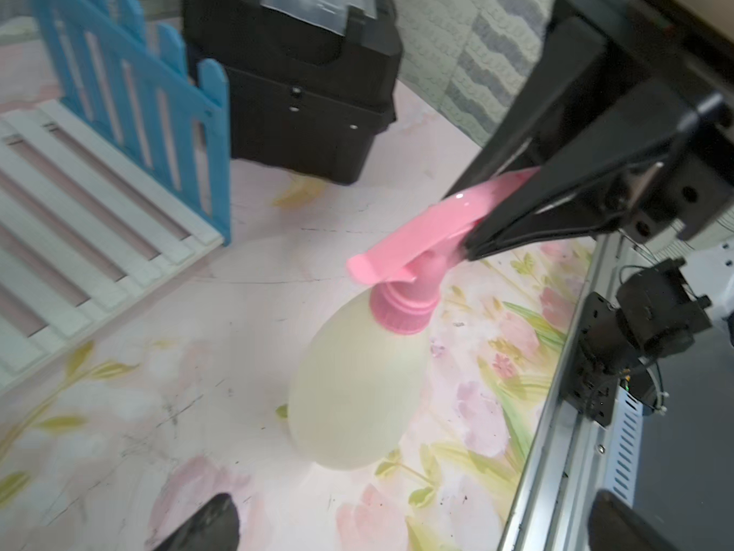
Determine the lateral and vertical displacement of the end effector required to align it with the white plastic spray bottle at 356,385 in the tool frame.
0.028 meters left, 0.027 meters down
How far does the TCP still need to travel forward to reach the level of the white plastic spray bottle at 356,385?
0.083 meters
